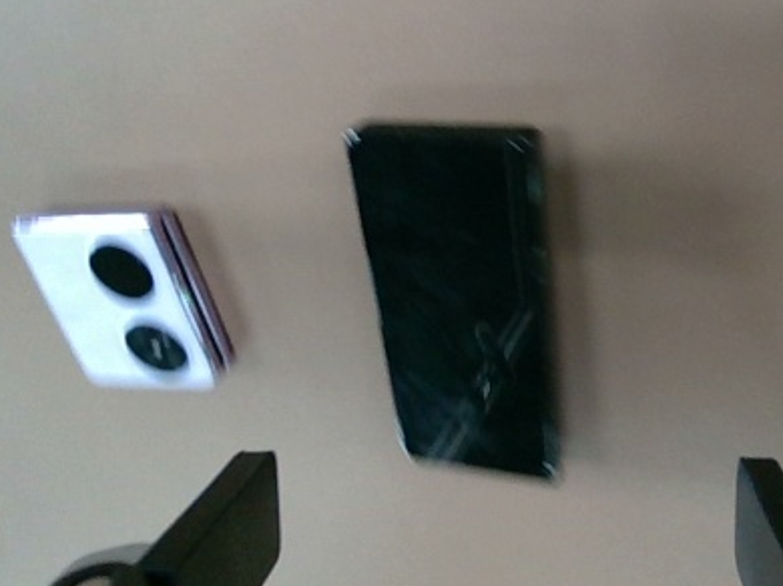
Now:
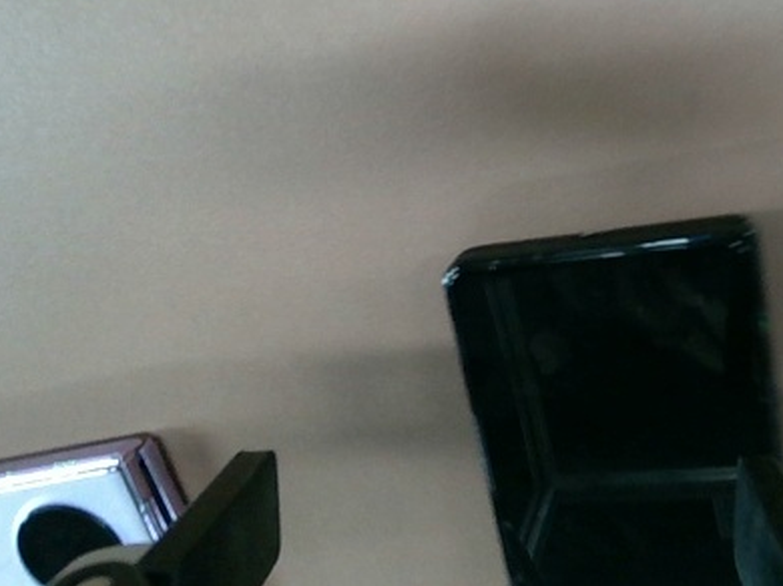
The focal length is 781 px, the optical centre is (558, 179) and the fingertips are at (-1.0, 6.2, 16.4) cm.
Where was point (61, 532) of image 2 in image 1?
[116, 264]
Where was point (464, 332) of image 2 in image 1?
[359, 184]
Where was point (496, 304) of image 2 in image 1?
[380, 166]
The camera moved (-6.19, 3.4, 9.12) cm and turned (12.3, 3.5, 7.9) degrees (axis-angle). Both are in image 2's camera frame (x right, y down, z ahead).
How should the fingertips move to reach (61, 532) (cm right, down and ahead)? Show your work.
Same point in image 1: (116, 264)
Lens distortion: small, but the parallax is too slight for a reliable depth
Estimated depth ≈ 20.4 cm
Right of the camera ≈ -13.2 cm
Down from the camera ≈ 9.4 cm
Offset = (right, down, depth) - fingertips = (-13.2, 9.4, 20.4) - (-1.0, 6.2, 16.4) = (-12.2, 3.2, 4.0) cm
Would the fingertips close on that exact spot? no
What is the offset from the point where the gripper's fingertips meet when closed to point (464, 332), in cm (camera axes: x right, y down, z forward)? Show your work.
Same point in image 1: (359, 184)
Lens distortion: small
Without the rotation = (359, 184) rotated by (-12.3, -3.5, -7.9) degrees = (315, 388)
Parallax in x = 315 - 464 = -149 px
Pixels from centre = 315 - 558 = -243 px
Depth = (focal length × move right - pixels from centre × move ahead) / parallax = (781 × (-6.19) - (-243) × 9.12) / (-149) = (-4834.39 - (-2216.16)) / (-149) = -2618.23 / (-149) = 17.6 cm
Right of the camera = (x - centre x) × depth / focal length = (464 - 558) × 17.6 / 781 = -2.1 cm
Down from the camera = (y - centre y) × depth / focal length = (332 - 179) × 17.6 / 781 = 3.4 cm
Offset = (right, down, depth) - fingertips = (-2.1, 3.4, 17.6) - (-1.0, 6.2, 16.4) = (-1.1, -2.8, 1.2) cm
Would the fingertips close on that exact spot? no
